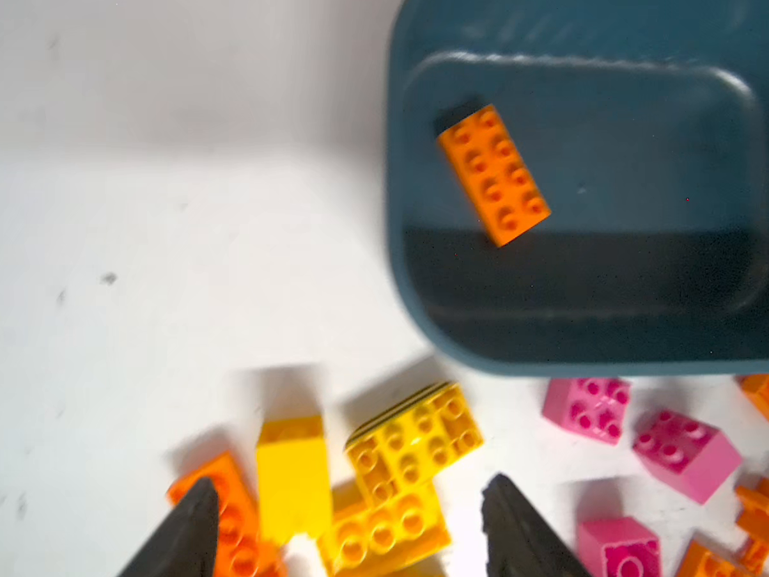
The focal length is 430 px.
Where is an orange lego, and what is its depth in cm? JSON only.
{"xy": [502, 191], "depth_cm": 22.3}
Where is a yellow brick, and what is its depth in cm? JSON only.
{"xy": [294, 471], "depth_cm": 19.1}
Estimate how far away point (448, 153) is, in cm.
22.4
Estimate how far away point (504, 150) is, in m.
0.223
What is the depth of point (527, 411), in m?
0.234
